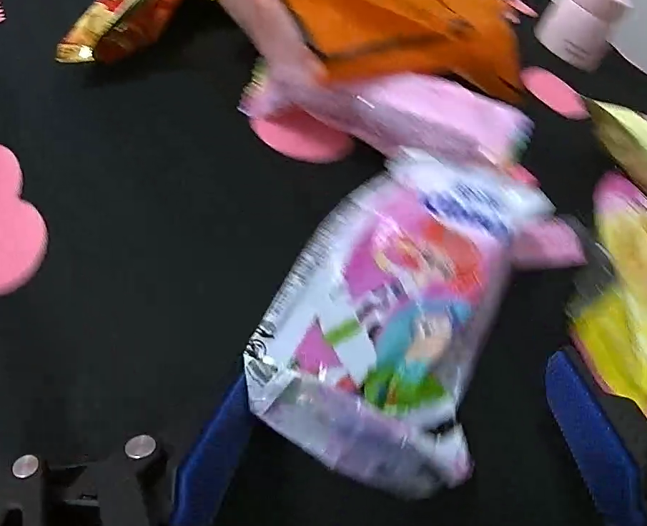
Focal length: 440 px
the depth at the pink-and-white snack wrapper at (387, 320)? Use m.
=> 0.111 meters, roughly.
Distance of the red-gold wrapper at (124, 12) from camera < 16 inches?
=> Yes
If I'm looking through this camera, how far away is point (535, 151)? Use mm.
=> Somewhere near 195 millimeters.
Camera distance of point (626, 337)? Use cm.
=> That's 11.3 centimeters.
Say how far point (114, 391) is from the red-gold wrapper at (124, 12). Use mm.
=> Roughly 164 millimeters.
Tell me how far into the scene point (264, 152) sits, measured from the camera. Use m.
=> It's about 0.171 meters away.
